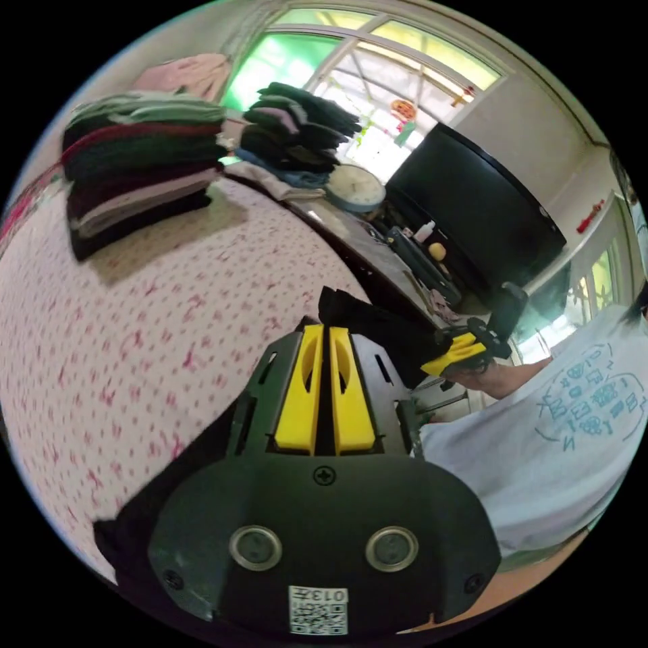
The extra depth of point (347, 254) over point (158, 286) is 416 millimetres.
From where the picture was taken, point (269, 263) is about 431 millimetres away.
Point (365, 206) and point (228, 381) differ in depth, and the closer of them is point (228, 381).
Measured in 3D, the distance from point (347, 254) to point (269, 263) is 342 millimetres.
